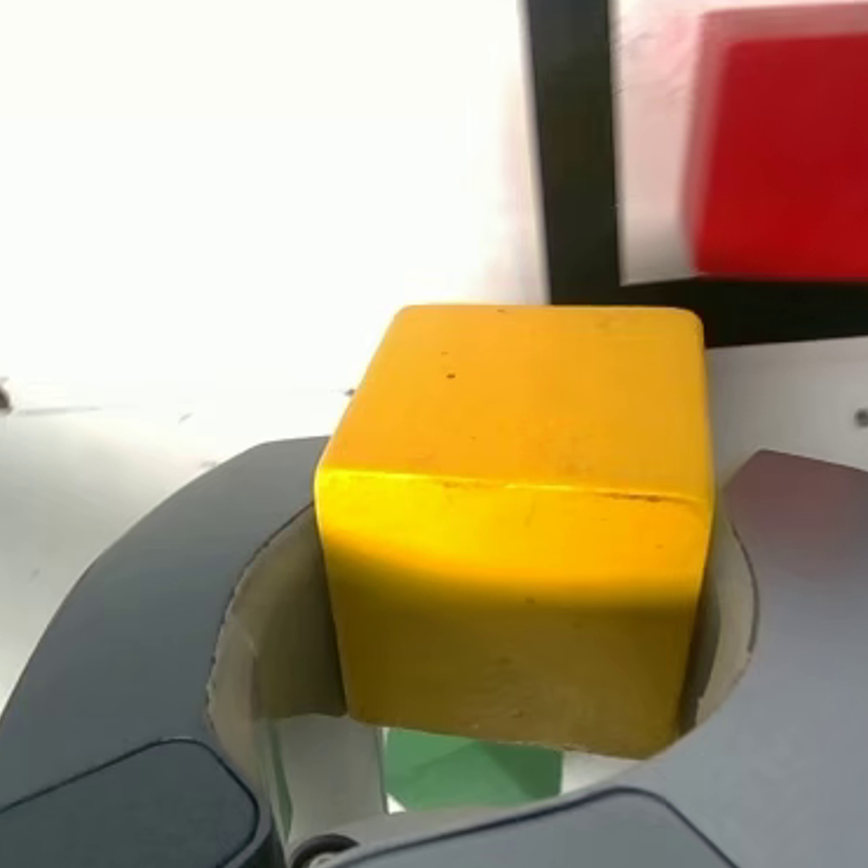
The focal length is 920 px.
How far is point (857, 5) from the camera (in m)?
0.170
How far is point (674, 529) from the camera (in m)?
0.087
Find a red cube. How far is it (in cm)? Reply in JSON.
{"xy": [836, 144], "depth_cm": 15.2}
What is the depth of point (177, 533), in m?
0.102
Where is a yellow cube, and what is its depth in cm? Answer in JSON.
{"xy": [519, 519], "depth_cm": 9.1}
